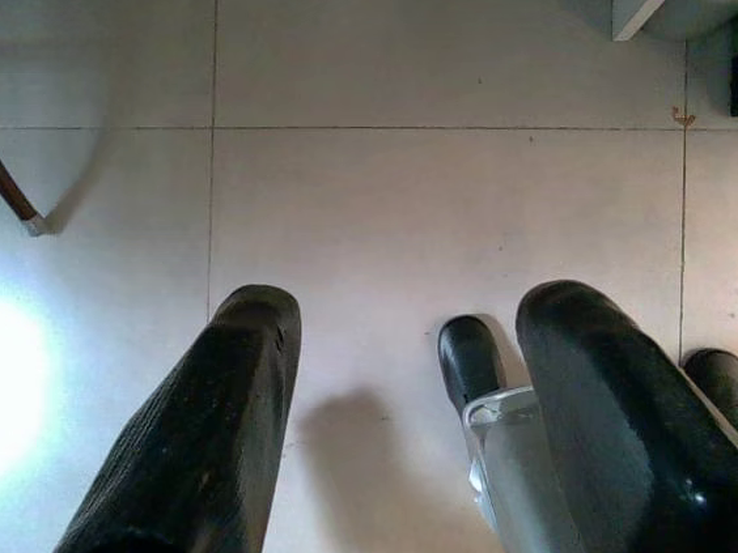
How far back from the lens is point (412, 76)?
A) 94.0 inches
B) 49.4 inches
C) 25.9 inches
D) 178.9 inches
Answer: C) 25.9 inches
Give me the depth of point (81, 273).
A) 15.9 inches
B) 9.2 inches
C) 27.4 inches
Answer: C) 27.4 inches
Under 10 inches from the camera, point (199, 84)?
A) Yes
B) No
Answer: B) No
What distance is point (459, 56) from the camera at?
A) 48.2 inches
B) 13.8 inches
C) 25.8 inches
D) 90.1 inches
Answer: C) 25.8 inches
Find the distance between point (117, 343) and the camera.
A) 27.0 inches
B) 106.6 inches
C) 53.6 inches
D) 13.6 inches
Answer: A) 27.0 inches
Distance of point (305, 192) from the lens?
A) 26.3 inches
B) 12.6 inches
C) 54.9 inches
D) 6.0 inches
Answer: A) 26.3 inches
